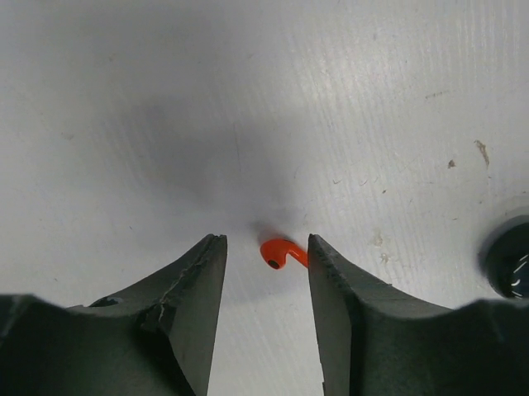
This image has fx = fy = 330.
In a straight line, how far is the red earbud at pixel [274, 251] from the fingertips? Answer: about 2.4 cm
